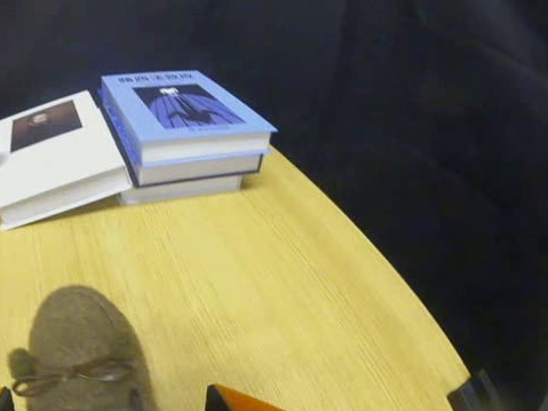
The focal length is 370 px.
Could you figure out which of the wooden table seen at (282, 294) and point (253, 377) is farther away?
wooden table seen at (282, 294)
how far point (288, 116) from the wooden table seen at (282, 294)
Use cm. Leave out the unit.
67.0
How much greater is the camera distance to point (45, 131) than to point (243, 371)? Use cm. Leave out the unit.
15.5
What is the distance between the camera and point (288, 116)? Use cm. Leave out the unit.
92.5
